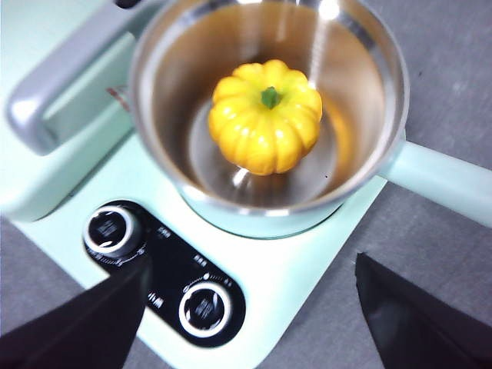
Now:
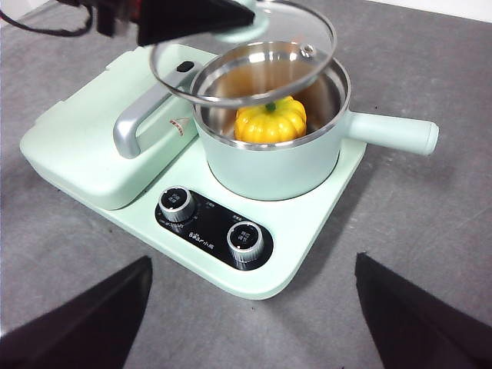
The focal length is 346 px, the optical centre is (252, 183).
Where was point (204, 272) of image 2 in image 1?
[146, 341]
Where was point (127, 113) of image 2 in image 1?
[26, 88]
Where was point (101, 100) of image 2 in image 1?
[8, 29]
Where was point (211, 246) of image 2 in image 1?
[159, 302]
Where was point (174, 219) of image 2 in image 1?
[109, 256]
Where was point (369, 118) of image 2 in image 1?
[422, 156]
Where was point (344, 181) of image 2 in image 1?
[358, 219]
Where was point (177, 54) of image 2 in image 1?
out of view
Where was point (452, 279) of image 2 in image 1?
hidden
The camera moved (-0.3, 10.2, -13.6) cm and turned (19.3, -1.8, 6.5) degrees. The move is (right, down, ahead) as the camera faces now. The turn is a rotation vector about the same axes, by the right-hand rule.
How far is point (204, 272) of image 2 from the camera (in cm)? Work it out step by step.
Match in image 1: (146, 341)
Lens distortion: small
With the camera's turn undone = (146, 341) rotated by (-19.3, 1.8, -6.5) degrees = (162, 527)
Parallax in y = 527 - 272 = 255 px
Pixels from centre = 527 - 183 = 344 px
Depth = (focal length * move down - pixels from centre * move ahead) / parallax = (346 * 10.2 - 344 * (-13.6)) / 255 = (3529.2 - (-4678.4)) / 255 = 8207.6 / 255 = 32.2 cm
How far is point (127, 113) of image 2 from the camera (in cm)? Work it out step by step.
Match in image 1: (26, 88)
Lens distortion: small
With the camera's turn undone = (26, 88) rotated by (-19.3, 1.8, -6.5) degrees = (43, 232)
Parallax in y = 232 - 113 = 119 px
Pixels from centre = 232 - 183 = 49 px
Depth = (focal length * move down - pixels from centre * move ahead) / parallax = (346 * 10.2 - 49 * (-13.6)) / 119 = (3529.2 - (-666.4)) / 119 = 4195.6 / 119 = 35.3 cm
